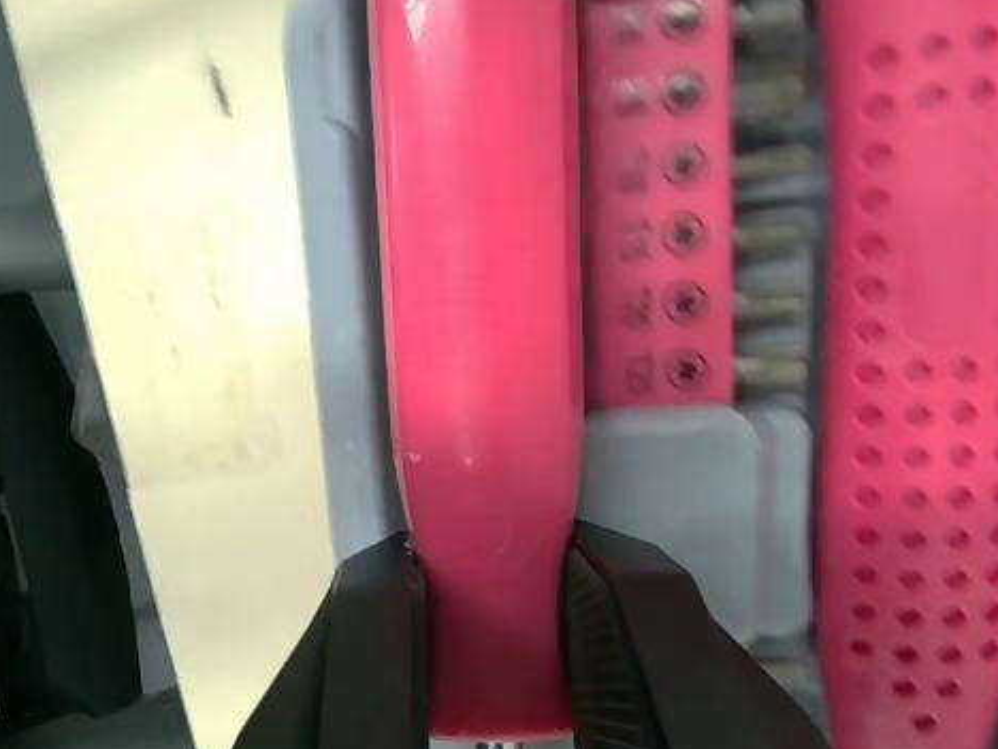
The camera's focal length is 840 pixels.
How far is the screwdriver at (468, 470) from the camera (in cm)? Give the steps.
True size ≈ 1.9 cm
Endpoints: (397, 473), (579, 466)
Size in the image = √((579 − 397)² + (473 − 466)²) = 182 px
Distance from the camera = focal length × true size ÷ size in the image = 840 × 1.9 ÷ 182 = 8.8 cm
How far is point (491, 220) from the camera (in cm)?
7.9
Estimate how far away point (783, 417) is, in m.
0.099
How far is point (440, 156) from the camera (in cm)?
7.8
